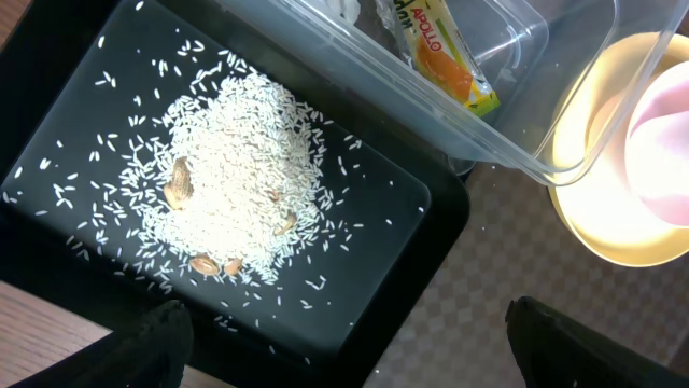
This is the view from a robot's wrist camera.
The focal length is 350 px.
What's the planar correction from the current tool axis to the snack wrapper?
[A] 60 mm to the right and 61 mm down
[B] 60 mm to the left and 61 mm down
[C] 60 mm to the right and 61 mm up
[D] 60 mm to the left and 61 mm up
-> [C]
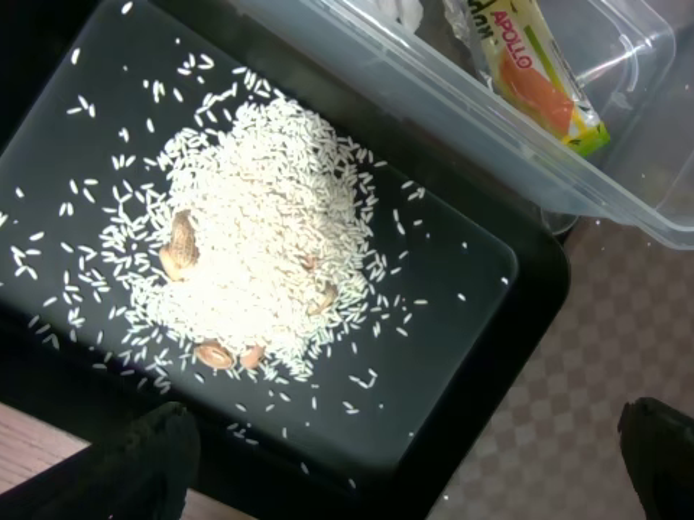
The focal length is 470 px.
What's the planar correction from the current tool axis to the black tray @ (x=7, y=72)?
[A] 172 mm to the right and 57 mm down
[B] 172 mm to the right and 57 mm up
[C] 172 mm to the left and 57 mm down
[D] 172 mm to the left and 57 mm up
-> [D]
